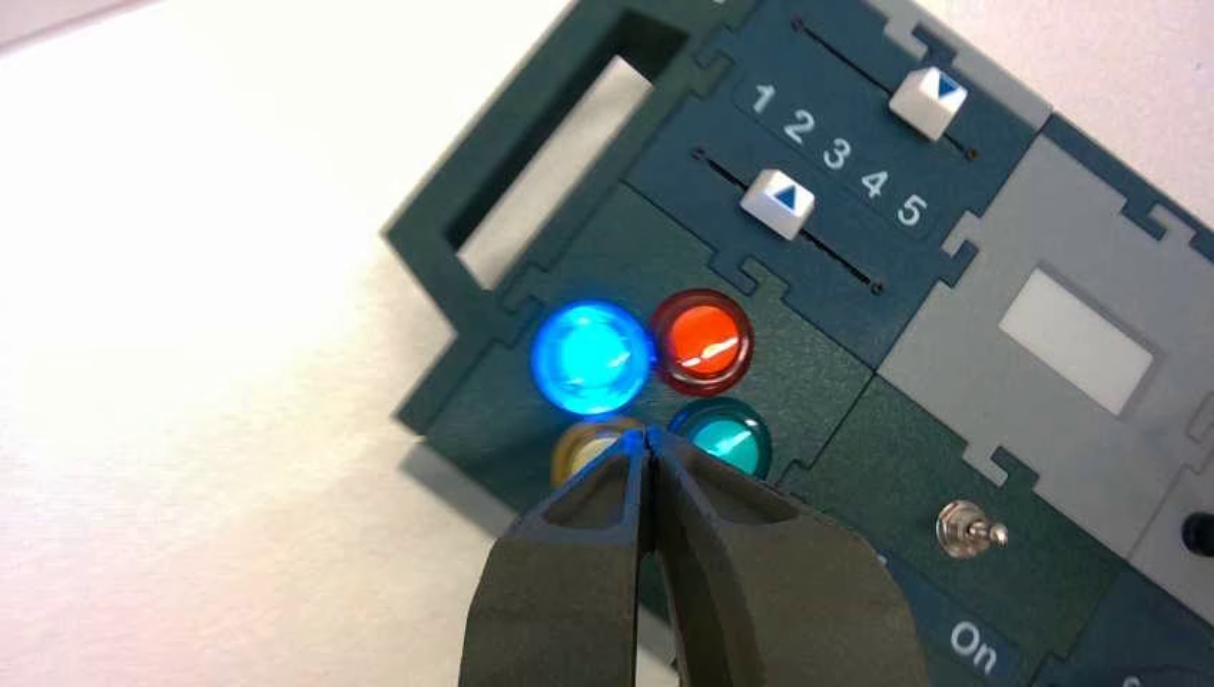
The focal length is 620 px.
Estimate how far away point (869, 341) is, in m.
0.199
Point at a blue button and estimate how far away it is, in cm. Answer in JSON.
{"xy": [591, 351], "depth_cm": 18.3}
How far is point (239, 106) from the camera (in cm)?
28.2
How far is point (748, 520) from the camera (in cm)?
9.1
